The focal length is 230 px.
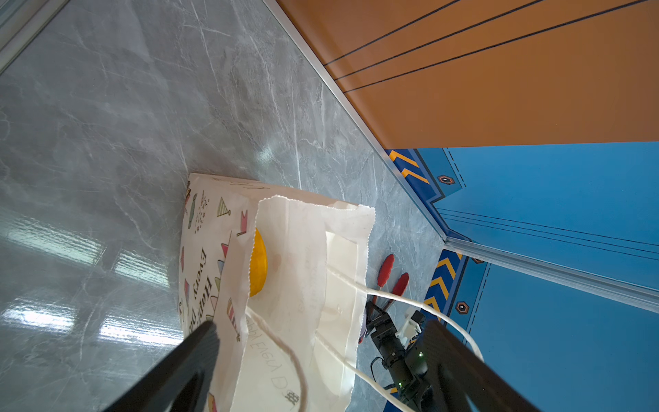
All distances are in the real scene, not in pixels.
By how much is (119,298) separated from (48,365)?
3.71 inches

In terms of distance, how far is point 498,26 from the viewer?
11.61 inches

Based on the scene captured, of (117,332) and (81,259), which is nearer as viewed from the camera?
(81,259)

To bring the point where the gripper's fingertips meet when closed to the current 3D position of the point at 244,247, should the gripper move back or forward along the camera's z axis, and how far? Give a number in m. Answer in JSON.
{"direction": "forward", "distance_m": 0.059}

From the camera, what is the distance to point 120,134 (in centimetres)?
30.0

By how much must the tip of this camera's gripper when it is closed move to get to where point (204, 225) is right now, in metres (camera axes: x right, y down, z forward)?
(-0.113, -0.029, 0.126)

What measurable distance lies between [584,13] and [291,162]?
1.379 ft

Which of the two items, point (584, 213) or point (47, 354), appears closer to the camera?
point (47, 354)

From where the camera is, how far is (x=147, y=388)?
0.063 meters

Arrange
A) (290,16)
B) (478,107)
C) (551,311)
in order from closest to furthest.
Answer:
(478,107) < (290,16) < (551,311)

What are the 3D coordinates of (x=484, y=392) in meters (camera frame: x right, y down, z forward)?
(0.043, 0.048, 0.062)

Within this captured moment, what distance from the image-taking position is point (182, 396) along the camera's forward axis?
0.079 metres

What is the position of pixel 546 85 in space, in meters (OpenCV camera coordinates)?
(0.315, -0.153, 0.324)

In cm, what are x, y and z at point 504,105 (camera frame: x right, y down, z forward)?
(29.8, -14.8, 37.7)

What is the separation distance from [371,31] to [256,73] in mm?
203

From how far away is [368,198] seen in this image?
0.616m

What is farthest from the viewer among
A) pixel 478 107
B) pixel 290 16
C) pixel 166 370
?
pixel 290 16

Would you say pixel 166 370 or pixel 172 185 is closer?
pixel 166 370

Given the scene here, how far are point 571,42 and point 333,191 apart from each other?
408mm

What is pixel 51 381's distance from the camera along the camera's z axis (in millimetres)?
289

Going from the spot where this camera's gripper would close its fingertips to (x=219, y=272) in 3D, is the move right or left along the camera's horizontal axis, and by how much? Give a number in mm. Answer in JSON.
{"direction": "left", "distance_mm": 82}

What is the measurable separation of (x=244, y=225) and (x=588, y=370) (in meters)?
1.008

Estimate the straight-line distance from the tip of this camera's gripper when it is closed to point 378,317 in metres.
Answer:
0.587

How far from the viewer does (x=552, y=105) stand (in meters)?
0.343

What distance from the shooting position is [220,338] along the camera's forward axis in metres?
0.169

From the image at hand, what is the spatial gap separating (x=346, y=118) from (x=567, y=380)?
0.913m

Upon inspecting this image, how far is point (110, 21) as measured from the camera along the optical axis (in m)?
0.283
